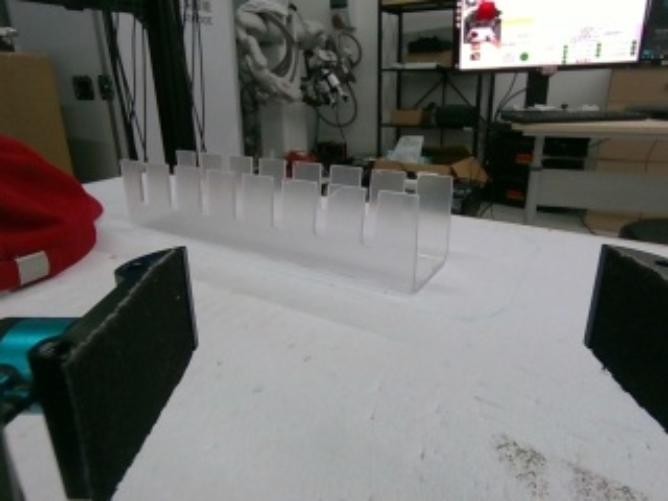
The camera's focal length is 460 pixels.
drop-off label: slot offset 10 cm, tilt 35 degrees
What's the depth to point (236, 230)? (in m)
0.37 m
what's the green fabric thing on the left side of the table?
it's red, not green
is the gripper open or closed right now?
it's open
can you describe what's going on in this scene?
a gripper with two black jaws is over a white tabletop, facing a long frosted clear holder with slots cut along its top. something red and fabric-looking sits at the left edge. behind the table there's a cluttered lab with a white robot arm, metal shelves, a desk and a lit screen.
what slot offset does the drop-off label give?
10 cm
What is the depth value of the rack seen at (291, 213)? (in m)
0.33 m
